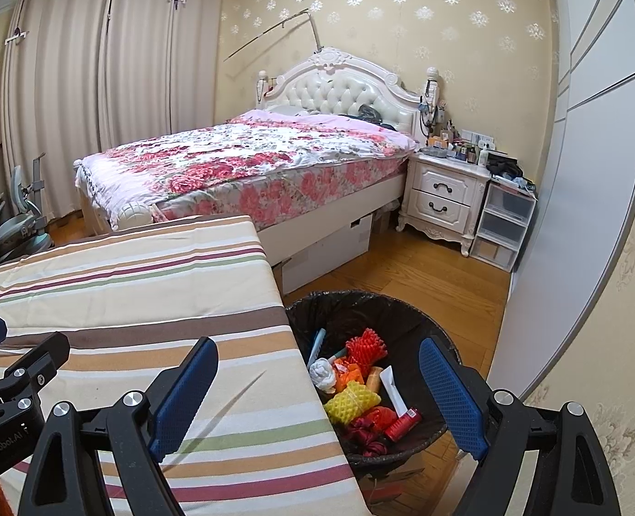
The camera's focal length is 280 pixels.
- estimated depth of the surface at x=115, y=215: 56.9 centimetres
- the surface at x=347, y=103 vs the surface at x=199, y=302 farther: The surface at x=347, y=103
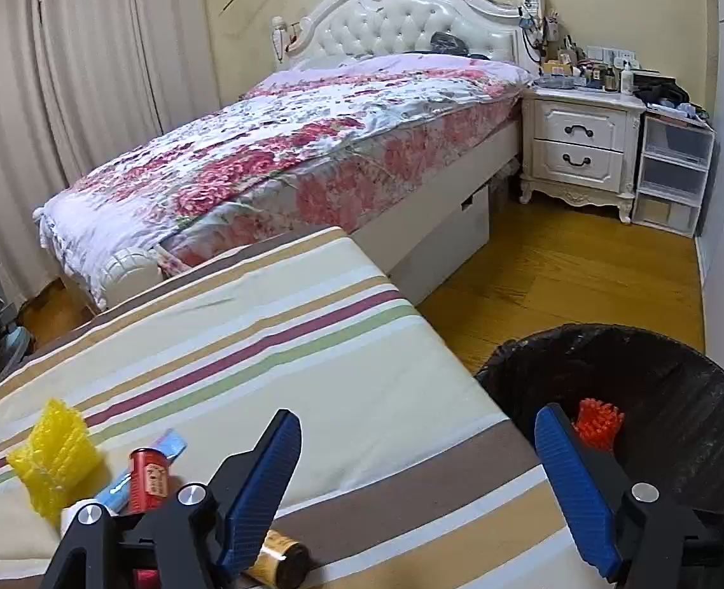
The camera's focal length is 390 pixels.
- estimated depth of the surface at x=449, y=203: 118.8 centimetres
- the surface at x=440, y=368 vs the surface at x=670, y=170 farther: The surface at x=670, y=170
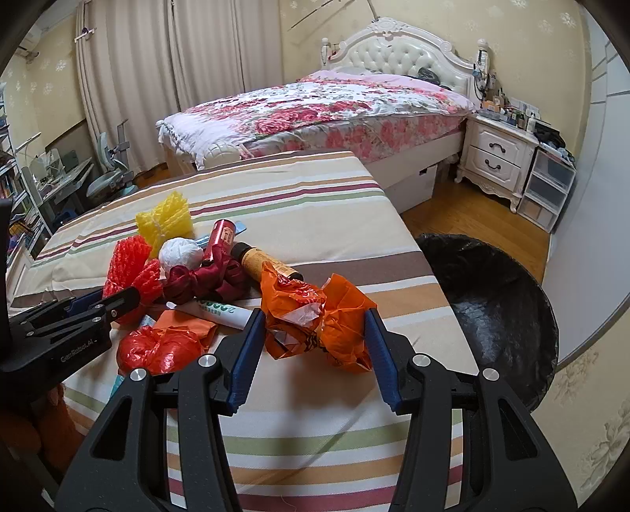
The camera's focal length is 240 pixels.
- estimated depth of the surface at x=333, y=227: 24.2 centimetres
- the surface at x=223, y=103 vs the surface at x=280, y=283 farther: The surface at x=223, y=103
